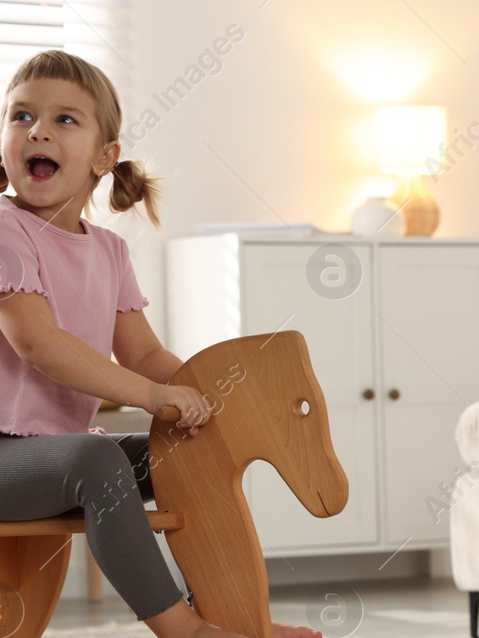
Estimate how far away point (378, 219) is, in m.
3.85
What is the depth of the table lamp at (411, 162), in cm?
401.6
